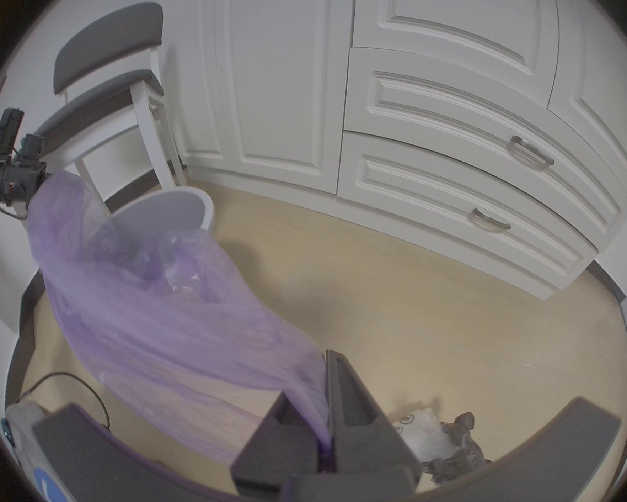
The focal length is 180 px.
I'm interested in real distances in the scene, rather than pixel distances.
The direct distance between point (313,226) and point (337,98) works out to 34 centimetres.
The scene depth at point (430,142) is 30 centimetres.
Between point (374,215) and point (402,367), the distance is 38 centimetres.
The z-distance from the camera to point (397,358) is 29 centimetres.
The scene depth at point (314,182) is 52 centimetres.
